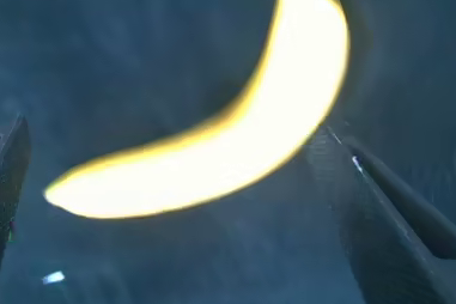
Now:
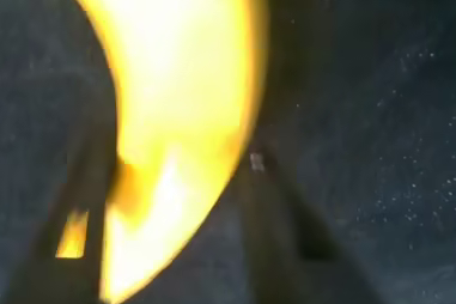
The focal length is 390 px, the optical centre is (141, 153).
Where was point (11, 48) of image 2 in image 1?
[125, 93]
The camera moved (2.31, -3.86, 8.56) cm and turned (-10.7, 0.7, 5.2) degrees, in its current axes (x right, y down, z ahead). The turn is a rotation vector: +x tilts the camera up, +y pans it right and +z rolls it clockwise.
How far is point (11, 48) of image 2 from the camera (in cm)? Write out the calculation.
Same point in image 1: (125, 93)
Lens distortion: small
With the camera's turn undone = (125, 93) rotated by (10.7, -0.7, -5.2) degrees = (110, 17)
Parallax in x = 110 − 11 = 99 px
Pixels from centre = 110 − 141 = -31 px
Depth = (focal length × move right − pixels from centre × move ahead) / parallax = (390 × 2.31 − (-31) × 8.56) / 99 = (900.9 − (-265.36)) / 99 = 1166.26 / 99 = 11.8 cm
